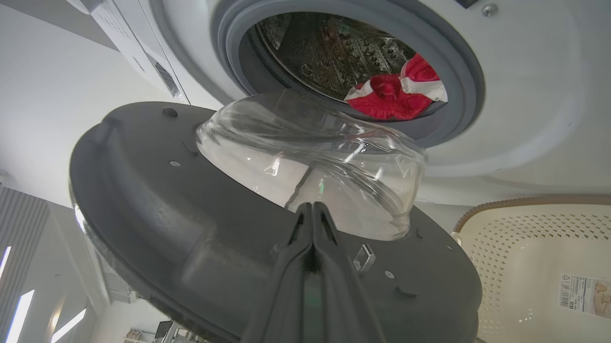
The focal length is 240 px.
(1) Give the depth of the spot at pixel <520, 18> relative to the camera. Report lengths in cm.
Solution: 12.7 cm or so.
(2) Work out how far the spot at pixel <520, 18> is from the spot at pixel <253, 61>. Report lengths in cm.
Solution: About 29.0 cm, straight-line.
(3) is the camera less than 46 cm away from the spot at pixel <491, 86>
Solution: Yep.
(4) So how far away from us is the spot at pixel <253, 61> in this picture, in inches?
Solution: I'd say 13.0 in.
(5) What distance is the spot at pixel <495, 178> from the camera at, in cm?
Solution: It's about 34.9 cm away.
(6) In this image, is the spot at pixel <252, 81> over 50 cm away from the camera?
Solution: Nope.
